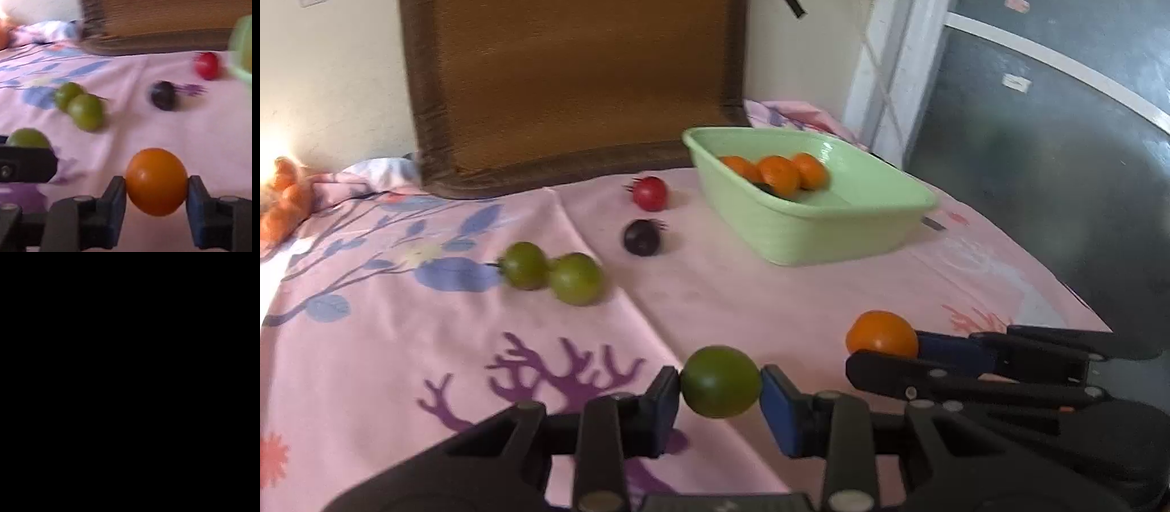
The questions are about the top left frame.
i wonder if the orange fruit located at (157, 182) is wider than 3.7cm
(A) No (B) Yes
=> A
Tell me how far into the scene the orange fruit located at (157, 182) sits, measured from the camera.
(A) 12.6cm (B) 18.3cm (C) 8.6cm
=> A
